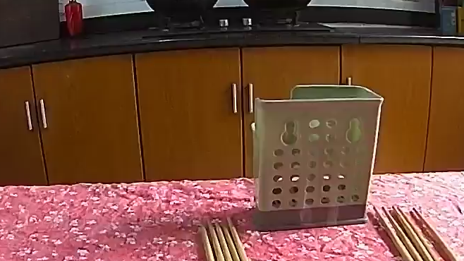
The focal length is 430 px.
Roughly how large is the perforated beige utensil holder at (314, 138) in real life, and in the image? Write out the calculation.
True size: about 15.3 cm
Edge pixels: (317, 85), (317, 225)
Size in pixels = 225 - 85 = 140 px
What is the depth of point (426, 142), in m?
1.612
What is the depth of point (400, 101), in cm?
154.9
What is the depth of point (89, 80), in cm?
149.5
